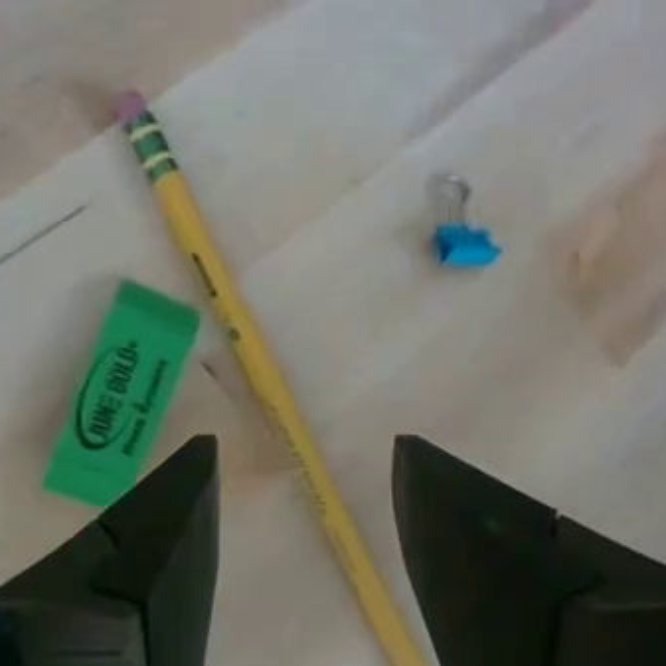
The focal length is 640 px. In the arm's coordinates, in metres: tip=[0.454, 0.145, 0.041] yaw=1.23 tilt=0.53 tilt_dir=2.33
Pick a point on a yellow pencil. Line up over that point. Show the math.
Yellow pencil: at (255, 370)
Going straight down, the gripper lands at: (257, 450)
Error right in the image ≈ -0.001 m
Error up in the image ≈ 0.019 m
Image right, in the arm's axes = (cos(yaw), sin(yaw)) = (cos(1.23), sin(1.23)) = (0.334, 0.942)
Image up, in the arm's axes = (-sin(yaw), cos(yaw)) = (-0.942, 0.334)
Move = error right · image right + error up · image up = -0.001 · (0.334, 0.942) + 0.019 · (-0.942, 0.334) = (-0.018, 0.005) m
Target = tip + move = (0.454, 0.145) + (-0.018, 0.005) = (0.436, 0.150) m
Distance to move = √((-0.018)² + 0.005²) = 0.019 m
Lined up to begin with (within 0.02 m)? 0.019 < 0.02, so yes
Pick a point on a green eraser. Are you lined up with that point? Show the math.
Green eraser: at (121, 388)
Going straight down, the gripper lands at: (257, 450)
Error right in the image ≈ -0.033 m
Error up in the image ≈ 0.014 m
Image right, in the arm's axes = (cos(yaw), sin(yaw)) = (cos(1.23), sin(1.23)) = (0.334, 0.942)
Image up, in the arm's axes = (-sin(yaw), cos(yaw)) = (-0.942, 0.334)
Move = error right · image right + error up · image up = -0.033 · (0.334, 0.942) + 0.014 · (-0.942, 0.334) = (-0.024, -0.026) m
Target = tip + move = (0.454, 0.145) + (-0.024, -0.026) = (0.430, 0.119) m
Distance to move = √((-0.024)² + (-0.026)²) = 0.035 m
Lined up (within 0.02 m)? 0.035 ≥ 0.02, so no
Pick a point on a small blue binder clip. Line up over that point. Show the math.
Small blue binder clip: at (465, 242)
Going straight down, the gripper lands at: (257, 450)
Error right in the image ≈ 0.052 m
Error up in the image ≈ 0.053 m
Image right, in the arm's axes = (cos(yaw), sin(yaw)) = (cos(1.23), sin(1.23)) = (0.334, 0.942)
Image up, in the arm's axes = (-sin(yaw), cos(yaw)) = (-0.942, 0.334)
Move = error right · image right + error up · image up = 0.052 · (0.334, 0.942) + 0.053 · (-0.942, 0.334) = (-0.033, 0.067) m
Target = tip + move = (0.454, 0.145) + (-0.033, 0.067) = (0.421, 0.212) m
Distance to move = √((-0.033)² + 0.067²) = 0.075 m
Lined up to begin with (within 0.02 m)? 0.075 ≥ 0.02, so no
